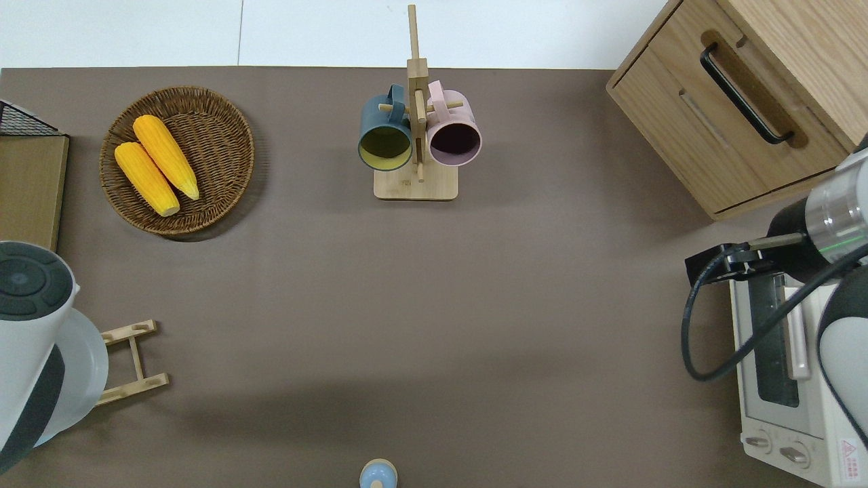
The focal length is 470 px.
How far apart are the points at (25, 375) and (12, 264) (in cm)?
8.3
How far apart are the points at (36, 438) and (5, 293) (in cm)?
11.6
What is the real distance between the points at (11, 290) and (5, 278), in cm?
1.1
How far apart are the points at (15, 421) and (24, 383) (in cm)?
2.6
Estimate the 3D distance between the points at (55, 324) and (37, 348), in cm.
2.0
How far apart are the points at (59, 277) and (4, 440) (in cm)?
12.0
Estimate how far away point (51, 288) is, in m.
0.36
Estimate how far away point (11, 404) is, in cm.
34.1
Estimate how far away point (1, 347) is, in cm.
33.5
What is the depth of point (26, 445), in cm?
35.2
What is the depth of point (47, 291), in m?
0.36
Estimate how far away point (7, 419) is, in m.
0.34
